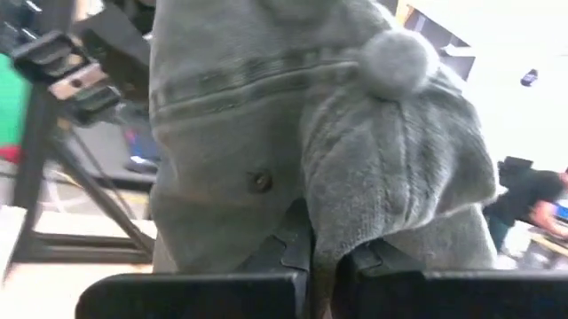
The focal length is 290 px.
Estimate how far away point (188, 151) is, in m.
0.097
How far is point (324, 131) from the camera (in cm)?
8.3
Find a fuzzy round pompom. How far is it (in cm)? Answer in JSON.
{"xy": [397, 61], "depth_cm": 8.4}
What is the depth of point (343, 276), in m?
0.069
